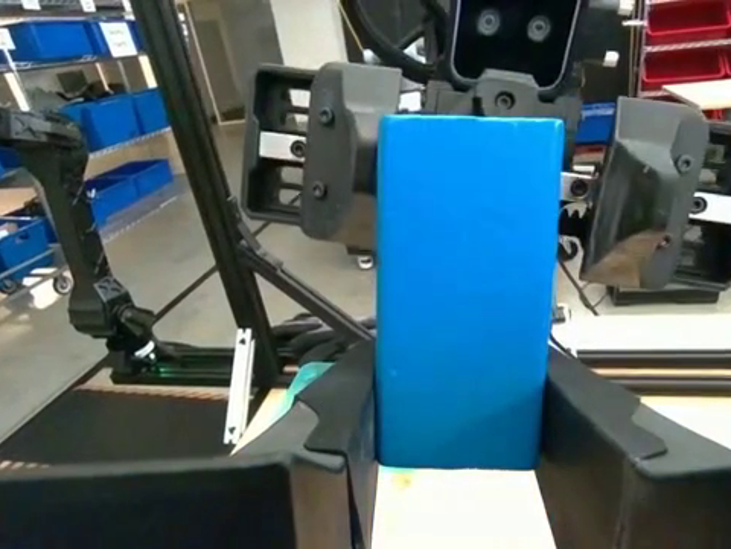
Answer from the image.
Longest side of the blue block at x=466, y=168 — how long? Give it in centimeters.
5.9 centimeters
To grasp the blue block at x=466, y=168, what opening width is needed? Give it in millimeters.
29 millimeters
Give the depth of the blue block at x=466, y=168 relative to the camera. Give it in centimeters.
7.8 centimeters
